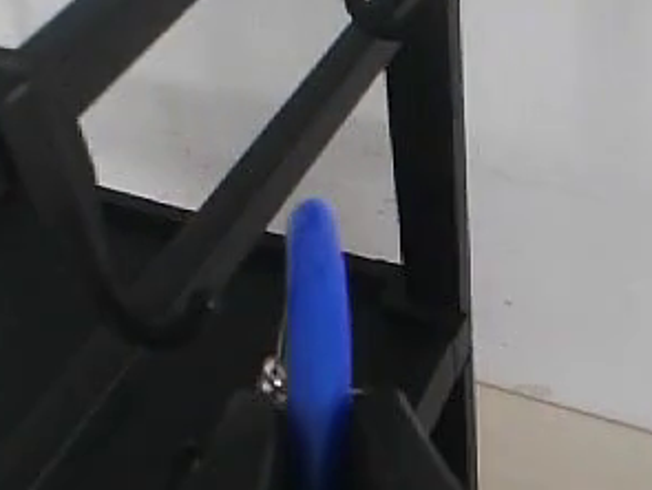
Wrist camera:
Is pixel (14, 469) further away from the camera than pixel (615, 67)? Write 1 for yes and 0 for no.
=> 0
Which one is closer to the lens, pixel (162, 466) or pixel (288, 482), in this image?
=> pixel (288, 482)
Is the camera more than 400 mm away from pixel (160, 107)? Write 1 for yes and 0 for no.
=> 1
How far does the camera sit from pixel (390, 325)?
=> roughly 386 mm
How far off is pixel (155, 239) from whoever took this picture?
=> roughly 438 mm
